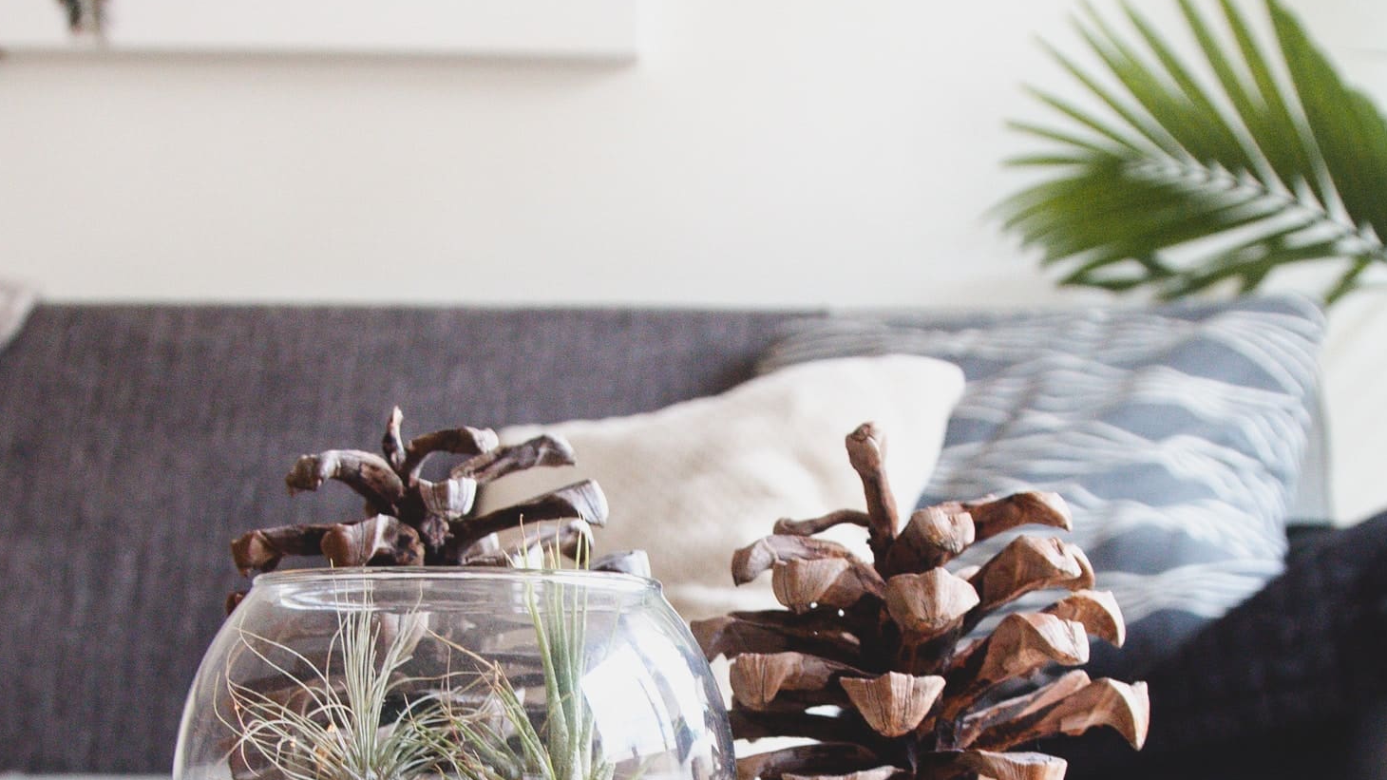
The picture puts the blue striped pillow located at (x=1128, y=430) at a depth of 2.03 m.
